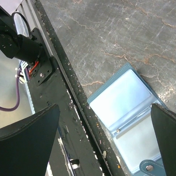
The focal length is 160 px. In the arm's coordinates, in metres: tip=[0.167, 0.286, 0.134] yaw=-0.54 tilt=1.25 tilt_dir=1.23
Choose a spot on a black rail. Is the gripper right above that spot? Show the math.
Black rail: at (61, 95)
Spot straight below the gripper: (144, 119)
Gap right in the picture ≈ -0.194 m
Gap up in the picture ≈ 0.068 m
Picture right, in the arm's axes = (cos(yaw), sin(yaw)) = (cos(-0.54), sin(-0.54)) = (0.858, -0.514)
Picture up, in the arm's axes = (-sin(yaw), cos(yaw)) = (0.514, 0.858)
Move = gap right × picture right + gap up × picture up = -0.194 × (0.858, -0.514) + 0.068 × (0.514, 0.858) = (-0.131, 0.158) m
New position = tip + move = (0.167, 0.286) + (-0.131, 0.158) = (0.036, 0.444) m
Distance to move = √((-0.131)² + 0.158²) = 0.205 m
Lined up (within 0.02 m)? 0.205 ≥ 0.02, so no
